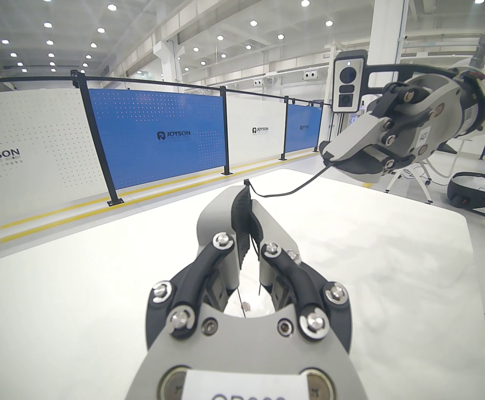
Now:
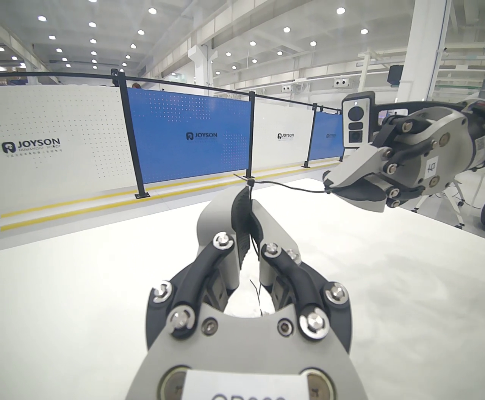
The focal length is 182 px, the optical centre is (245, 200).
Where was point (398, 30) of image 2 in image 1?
[361, 20]
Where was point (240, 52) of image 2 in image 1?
[208, 47]
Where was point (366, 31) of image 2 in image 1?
[330, 23]
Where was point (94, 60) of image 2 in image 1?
[52, 63]
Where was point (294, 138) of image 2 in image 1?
[269, 131]
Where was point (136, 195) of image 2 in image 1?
[109, 202]
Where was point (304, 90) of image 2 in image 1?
[275, 83]
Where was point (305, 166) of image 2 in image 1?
[282, 158]
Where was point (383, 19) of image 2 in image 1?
[346, 9]
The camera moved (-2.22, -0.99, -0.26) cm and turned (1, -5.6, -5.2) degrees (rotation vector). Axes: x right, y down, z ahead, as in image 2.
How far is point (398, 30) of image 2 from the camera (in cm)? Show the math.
In image 1: (361, 20)
Lens distortion: too large to triangulate
Depth by eye ≈ 321.6 cm
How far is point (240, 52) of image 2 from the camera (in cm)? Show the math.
In image 1: (208, 47)
Lens distortion: too large to triangulate
Depth by eye ≈ 513.2 cm
